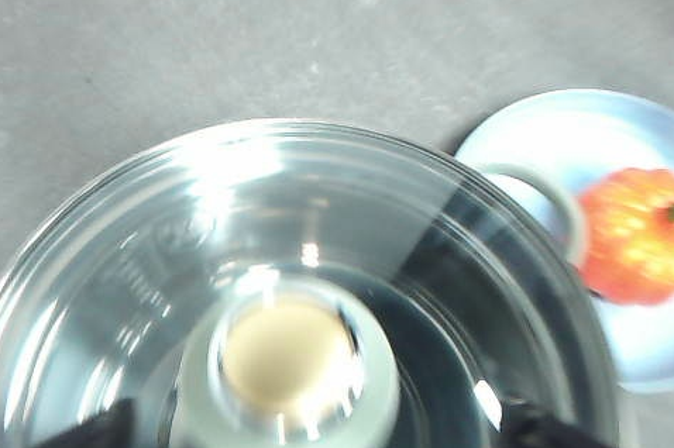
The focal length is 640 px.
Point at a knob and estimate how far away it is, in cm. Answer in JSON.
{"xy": [284, 389], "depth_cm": 18.1}
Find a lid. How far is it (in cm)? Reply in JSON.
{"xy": [112, 314], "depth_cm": 29.1}
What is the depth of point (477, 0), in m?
0.485
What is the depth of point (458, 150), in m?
0.439
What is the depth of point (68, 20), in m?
0.471
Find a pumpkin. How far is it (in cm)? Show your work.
Position in the image: (650, 235)
Edge pixels: (651, 169), (651, 303)
Apparent size = 303 − 169 = 134 px
Physical size ≈ 7.8 cm
Distance from the camera = focal length × physical size / apparent size = 640 × 7.8 / 134 = 37.3 cm
